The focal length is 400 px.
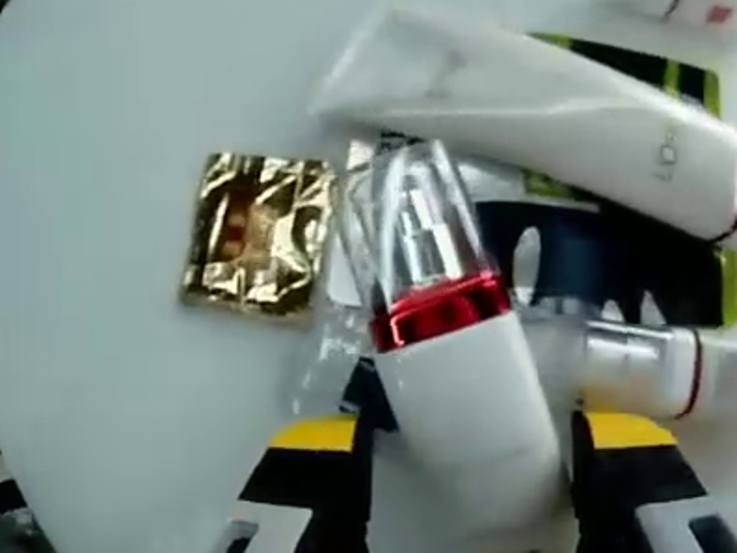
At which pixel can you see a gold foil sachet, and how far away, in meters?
(259, 231), 0.146 meters

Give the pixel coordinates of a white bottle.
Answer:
(453, 380)

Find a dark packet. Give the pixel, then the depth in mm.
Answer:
[628,252], 116 mm

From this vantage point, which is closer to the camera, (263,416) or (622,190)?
(622,190)

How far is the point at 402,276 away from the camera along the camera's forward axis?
10.1cm

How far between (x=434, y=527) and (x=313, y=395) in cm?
6.6

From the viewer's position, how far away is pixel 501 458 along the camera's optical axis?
8.2cm

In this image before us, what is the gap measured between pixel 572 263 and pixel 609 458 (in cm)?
7.2

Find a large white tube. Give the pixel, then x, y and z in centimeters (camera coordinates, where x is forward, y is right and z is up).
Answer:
[566,120], at (10.3, 5.9, 4.8)

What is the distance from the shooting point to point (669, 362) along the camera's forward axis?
0.293 feet

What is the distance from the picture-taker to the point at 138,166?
6.64 inches

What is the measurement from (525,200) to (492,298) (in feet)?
0.17

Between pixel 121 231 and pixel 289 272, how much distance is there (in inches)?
3.90

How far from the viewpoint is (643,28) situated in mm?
123

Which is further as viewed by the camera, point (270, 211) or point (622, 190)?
point (270, 211)

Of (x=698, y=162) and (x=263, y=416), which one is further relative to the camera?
(x=263, y=416)

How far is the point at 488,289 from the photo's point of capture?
0.09 meters

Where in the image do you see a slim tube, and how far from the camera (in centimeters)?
[713,371], 8.4 centimeters

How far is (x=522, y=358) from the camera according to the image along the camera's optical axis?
0.09m

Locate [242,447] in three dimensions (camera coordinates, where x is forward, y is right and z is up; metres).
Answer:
(0.143, -0.053, -0.068)

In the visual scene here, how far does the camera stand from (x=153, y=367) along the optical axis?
155 millimetres

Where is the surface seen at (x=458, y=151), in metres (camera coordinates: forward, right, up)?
(0.128, 0.030, 0.043)
